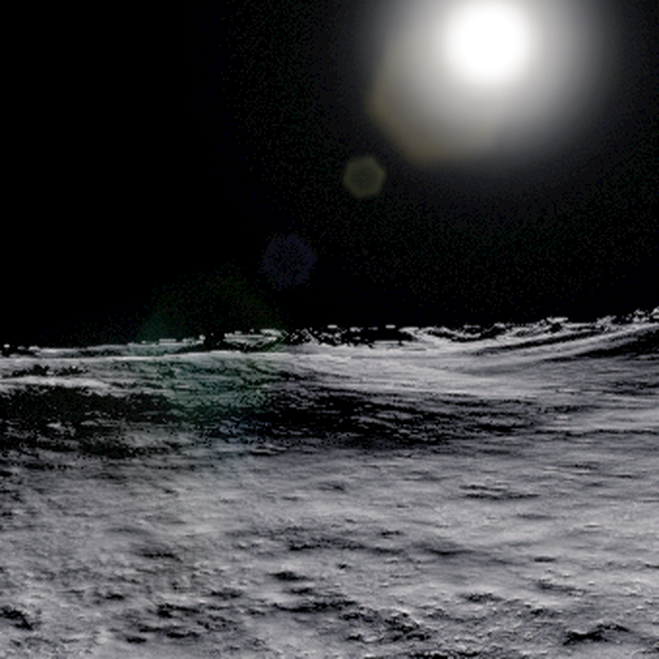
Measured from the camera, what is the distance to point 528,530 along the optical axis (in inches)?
399

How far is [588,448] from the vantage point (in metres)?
14.8

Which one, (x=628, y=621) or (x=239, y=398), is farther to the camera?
(x=239, y=398)

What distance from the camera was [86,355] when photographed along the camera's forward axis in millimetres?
50685

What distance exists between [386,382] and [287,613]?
18.7 metres

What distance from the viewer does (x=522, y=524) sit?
1044cm

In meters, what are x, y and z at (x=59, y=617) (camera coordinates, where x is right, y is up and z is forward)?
(-3.38, -3.49, 8.58)

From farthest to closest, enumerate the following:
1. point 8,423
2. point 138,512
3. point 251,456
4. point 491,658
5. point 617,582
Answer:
point 8,423 → point 251,456 → point 138,512 → point 617,582 → point 491,658

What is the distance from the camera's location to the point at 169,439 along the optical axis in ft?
62.4

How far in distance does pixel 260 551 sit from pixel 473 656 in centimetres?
439

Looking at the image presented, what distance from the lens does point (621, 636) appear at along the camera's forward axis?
666 centimetres

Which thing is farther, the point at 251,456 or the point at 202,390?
the point at 202,390

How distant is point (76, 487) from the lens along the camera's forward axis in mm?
15203

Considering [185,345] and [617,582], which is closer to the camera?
[617,582]

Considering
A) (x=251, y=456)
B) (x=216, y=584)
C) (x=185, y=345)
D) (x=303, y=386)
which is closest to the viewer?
(x=216, y=584)

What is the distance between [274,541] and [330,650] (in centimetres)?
370

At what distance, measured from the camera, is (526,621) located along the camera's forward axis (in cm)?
721

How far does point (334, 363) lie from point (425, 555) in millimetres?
22895

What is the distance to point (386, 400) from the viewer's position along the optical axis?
2204cm

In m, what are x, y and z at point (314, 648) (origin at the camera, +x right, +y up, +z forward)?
(-0.15, -3.19, 7.13)

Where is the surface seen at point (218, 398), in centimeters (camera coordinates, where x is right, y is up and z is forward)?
(-411, -236, 2375)

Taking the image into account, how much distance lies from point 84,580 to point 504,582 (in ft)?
19.2

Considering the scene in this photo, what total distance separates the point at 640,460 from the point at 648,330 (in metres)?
23.7
